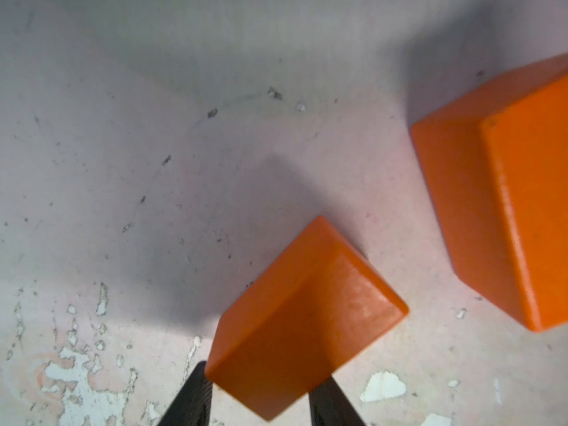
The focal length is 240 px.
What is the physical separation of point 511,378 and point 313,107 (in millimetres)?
139

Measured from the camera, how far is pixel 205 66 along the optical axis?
0.07 m

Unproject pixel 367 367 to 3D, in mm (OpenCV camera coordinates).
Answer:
(37, 65, 109)

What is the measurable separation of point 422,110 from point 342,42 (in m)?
0.03

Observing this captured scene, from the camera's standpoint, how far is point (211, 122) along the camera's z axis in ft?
0.26

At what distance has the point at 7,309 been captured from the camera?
0.09 meters

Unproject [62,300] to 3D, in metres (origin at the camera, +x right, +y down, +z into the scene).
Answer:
(-0.098, 0.036, 0.094)

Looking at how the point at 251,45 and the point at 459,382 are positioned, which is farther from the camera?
the point at 459,382

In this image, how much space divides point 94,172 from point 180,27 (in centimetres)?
5.4

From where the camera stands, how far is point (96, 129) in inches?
3.04

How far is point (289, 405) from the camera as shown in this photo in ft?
0.26

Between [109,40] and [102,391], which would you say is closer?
[109,40]

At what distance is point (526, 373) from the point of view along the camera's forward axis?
0.11m

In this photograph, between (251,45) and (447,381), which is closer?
(251,45)

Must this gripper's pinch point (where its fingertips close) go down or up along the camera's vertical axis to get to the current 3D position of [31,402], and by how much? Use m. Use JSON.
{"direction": "down", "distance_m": 0.040}

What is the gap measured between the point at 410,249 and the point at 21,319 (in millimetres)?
171

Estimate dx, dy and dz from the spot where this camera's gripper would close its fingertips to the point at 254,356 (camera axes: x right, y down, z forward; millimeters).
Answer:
(0, -13, -20)

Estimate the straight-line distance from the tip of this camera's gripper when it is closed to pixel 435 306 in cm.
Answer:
7.3

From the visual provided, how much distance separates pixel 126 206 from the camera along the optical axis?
8.5 cm

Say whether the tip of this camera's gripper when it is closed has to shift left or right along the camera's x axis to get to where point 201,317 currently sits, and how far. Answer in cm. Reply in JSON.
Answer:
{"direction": "left", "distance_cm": 2.7}

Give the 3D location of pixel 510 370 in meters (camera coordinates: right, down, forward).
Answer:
(0.098, 0.065, 0.112)

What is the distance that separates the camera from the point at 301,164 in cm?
8.4

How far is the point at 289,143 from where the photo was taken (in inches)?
3.22

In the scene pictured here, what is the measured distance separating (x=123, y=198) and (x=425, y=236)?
11.2cm

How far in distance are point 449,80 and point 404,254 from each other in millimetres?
55
